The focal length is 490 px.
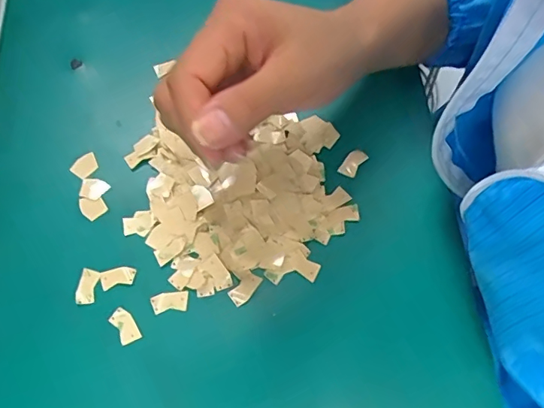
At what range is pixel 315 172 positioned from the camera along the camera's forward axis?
0.315m

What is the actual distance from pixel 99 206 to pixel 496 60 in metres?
0.234

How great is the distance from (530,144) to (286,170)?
13.8 cm

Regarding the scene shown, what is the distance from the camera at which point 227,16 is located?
0.724 ft

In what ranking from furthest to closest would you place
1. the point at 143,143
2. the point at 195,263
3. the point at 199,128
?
the point at 143,143 > the point at 195,263 > the point at 199,128

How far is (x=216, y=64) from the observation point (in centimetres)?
21.9

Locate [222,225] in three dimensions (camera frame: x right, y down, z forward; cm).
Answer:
(-3.0, 1.3, 29.6)

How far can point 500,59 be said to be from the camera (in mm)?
212

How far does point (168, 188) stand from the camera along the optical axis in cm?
30.7

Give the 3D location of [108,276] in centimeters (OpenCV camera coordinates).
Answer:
(-9.6, 4.2, 29.1)

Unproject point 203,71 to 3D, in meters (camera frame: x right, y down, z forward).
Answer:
(-0.030, -0.058, 0.216)

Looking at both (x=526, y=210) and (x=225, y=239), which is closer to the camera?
(x=526, y=210)

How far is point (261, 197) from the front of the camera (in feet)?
0.984

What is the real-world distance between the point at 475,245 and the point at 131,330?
189 mm

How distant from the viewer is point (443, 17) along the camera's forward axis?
0.306 meters

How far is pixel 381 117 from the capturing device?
0.329 meters

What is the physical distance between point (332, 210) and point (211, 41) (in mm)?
131

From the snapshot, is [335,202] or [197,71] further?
[335,202]

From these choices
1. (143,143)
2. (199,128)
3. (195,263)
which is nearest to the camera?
(199,128)

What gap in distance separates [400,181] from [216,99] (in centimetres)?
14.6

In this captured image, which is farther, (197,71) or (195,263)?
(195,263)

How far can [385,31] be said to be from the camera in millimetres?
267

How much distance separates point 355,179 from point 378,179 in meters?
0.014
